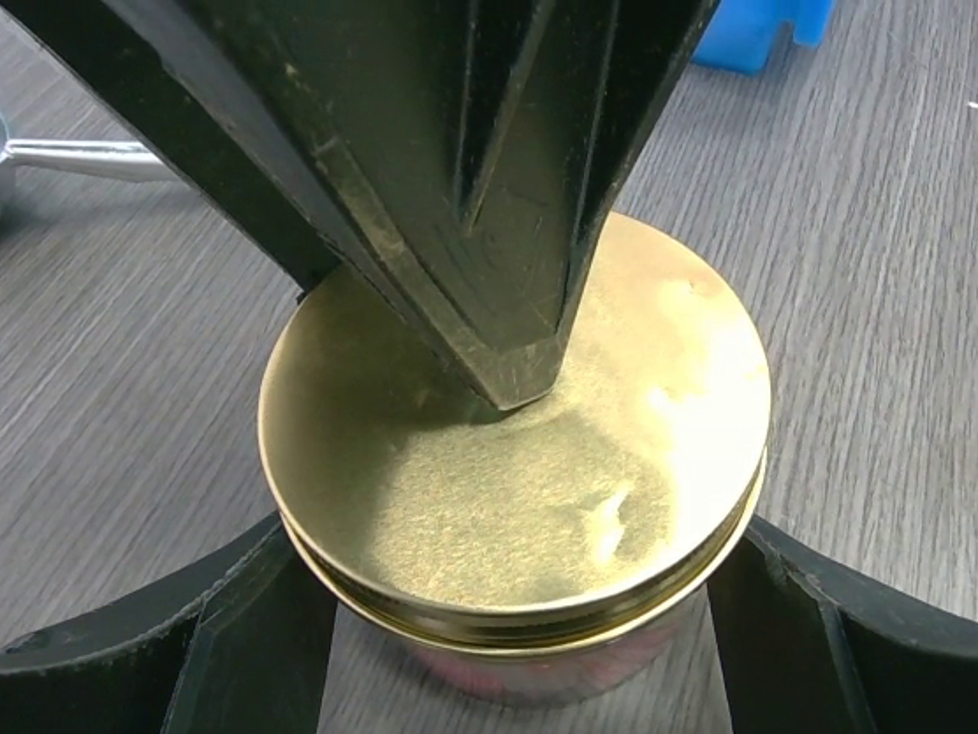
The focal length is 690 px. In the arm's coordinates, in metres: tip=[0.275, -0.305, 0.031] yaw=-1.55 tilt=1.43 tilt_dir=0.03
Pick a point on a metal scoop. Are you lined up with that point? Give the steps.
Metal scoop: at (85, 157)
Where the gripper would land if it went straight down: (527, 510)
Offset right in the image: about -0.136 m
Offset up in the image: about 0.119 m
Image right, in the arm's axes = (cos(yaw), sin(yaw)) = (cos(-1.55), sin(-1.55)) = (0.021, -1.000)
Image up, in the arm's axes = (-sin(yaw), cos(yaw)) = (1.000, 0.021)
Move = offset right * image right + offset up * image up = -0.136 * (0.021, -1.000) + 0.119 * (1.000, 0.021) = (0.116, 0.138) m
Target = tip + move = (0.275, -0.305) + (0.116, 0.138) = (0.391, -0.167) m
Distance to move = sqrt(0.116^2 + 0.138^2) = 0.180 m
Lined up (within 0.02 m)? 0.180 >= 0.02, so no
